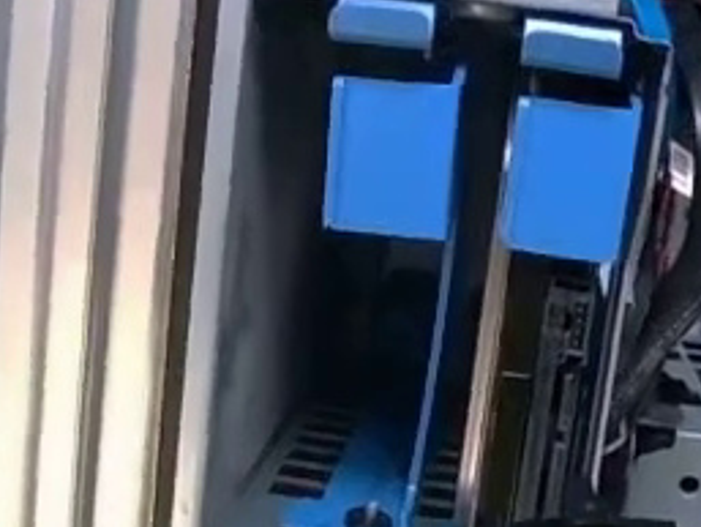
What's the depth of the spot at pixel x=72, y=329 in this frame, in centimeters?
The camera is separated from the spot at pixel x=72, y=329 by 36.2 centimeters.
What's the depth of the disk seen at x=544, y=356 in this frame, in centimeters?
The camera is separated from the disk seen at x=544, y=356 by 18.8 centimeters.
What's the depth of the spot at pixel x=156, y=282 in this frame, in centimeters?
The camera is separated from the spot at pixel x=156, y=282 by 35.7 centimeters.
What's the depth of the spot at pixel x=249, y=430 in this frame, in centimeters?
The camera is separated from the spot at pixel x=249, y=430 by 23.8 centimeters.
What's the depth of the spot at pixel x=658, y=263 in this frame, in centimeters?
The camera is separated from the spot at pixel x=658, y=263 by 22.5 centimeters.
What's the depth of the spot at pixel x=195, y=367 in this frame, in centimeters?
The camera is separated from the spot at pixel x=195, y=367 by 18.0 centimeters.
